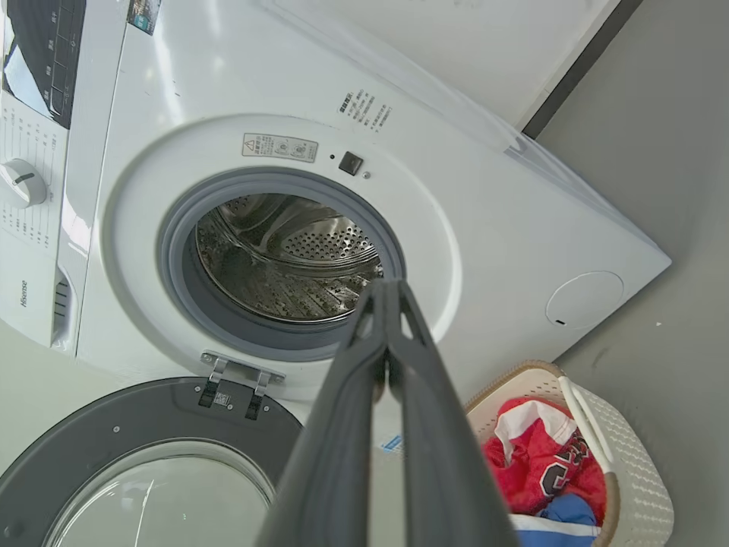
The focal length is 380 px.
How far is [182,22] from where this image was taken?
1.101ft

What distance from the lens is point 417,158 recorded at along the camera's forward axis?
0.407m

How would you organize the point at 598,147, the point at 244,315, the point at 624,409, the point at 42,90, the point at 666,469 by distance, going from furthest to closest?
1. the point at 598,147
2. the point at 244,315
3. the point at 624,409
4. the point at 666,469
5. the point at 42,90

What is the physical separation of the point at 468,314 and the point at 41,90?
57.4cm

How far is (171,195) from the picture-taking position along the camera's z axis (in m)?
0.459

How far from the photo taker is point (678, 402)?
1.488ft

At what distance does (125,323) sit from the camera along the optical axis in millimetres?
565

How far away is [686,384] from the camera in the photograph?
17.81 inches

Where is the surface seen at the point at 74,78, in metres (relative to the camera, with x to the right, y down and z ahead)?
(-0.291, -0.195, 0.371)

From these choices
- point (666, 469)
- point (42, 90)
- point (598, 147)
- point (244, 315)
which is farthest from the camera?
point (598, 147)

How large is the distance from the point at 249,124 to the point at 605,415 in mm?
536

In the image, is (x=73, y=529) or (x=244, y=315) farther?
(x=244, y=315)

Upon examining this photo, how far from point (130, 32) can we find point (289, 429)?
1.853ft

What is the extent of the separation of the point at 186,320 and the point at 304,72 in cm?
41.8

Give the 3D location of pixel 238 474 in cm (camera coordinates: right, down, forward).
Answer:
(-18.7, 29.8, 55.8)

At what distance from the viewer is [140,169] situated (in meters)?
0.433

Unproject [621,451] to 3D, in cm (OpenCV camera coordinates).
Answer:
(28.0, 19.5, 38.9)

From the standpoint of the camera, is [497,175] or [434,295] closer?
[497,175]

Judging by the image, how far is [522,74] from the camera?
89.2 centimetres

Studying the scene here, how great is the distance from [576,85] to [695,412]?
80.6cm

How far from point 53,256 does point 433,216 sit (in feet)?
1.645

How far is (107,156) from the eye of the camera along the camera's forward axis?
41.6 cm

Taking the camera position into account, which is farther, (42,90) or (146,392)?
(146,392)
